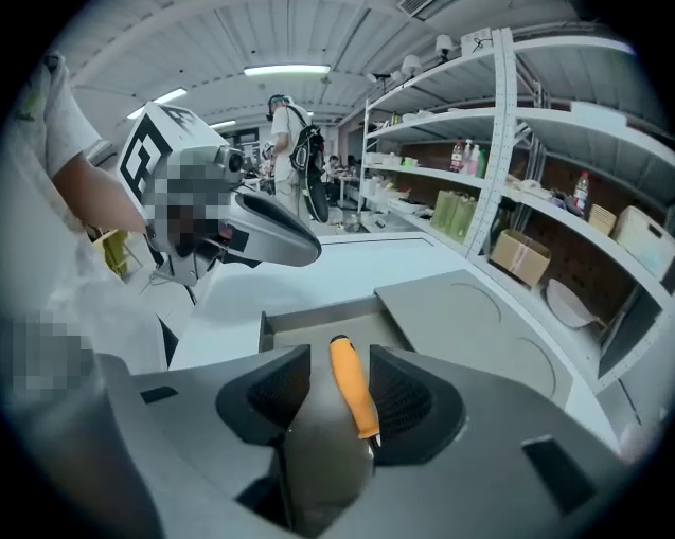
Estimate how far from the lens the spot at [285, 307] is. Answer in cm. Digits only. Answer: 22.5
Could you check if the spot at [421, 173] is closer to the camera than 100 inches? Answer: Yes
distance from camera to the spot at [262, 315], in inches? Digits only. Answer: 6.3
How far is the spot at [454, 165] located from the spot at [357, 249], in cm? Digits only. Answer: 104.2
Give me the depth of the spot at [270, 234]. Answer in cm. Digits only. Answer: 11.8
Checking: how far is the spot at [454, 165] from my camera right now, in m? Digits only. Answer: 0.801
